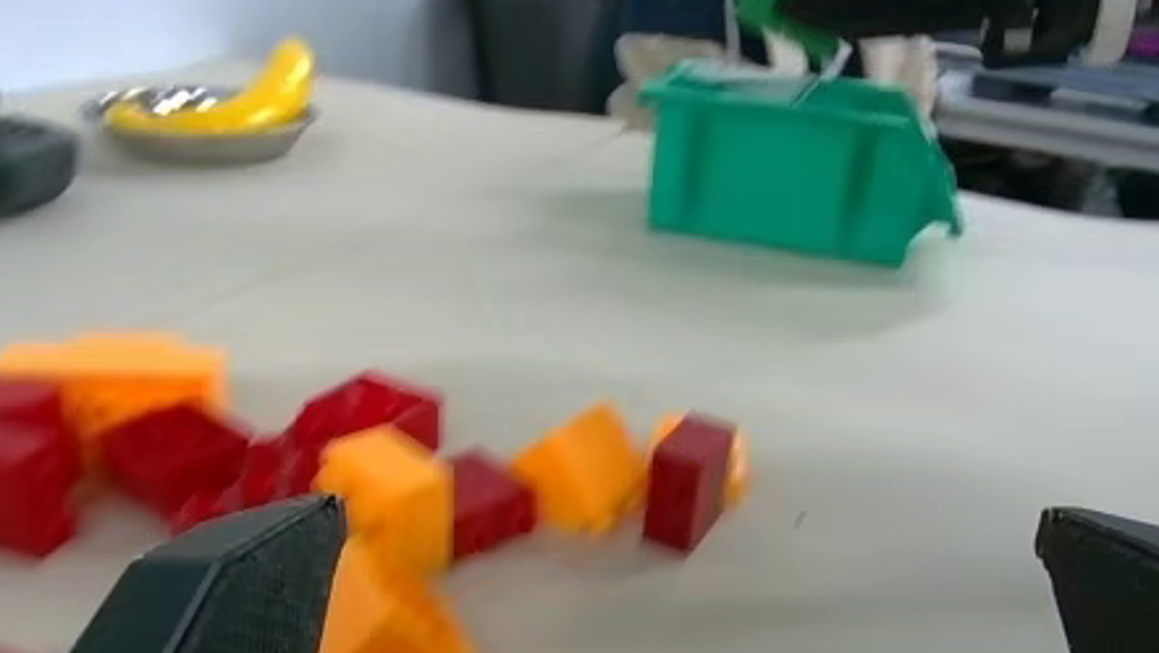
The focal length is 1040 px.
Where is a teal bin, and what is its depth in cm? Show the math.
Location: (827, 169)
Edges: (657, 138), (954, 186)
Size in the image = √((954 - 657)² + (186 - 138)²) = 301 px
True size ≈ 16.3 cm
Distance = focal length × true size / size in the image = 1040 × 16.3 / 301 = 56.3 cm
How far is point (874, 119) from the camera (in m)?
0.53
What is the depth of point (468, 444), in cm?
34.7
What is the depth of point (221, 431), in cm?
29.5
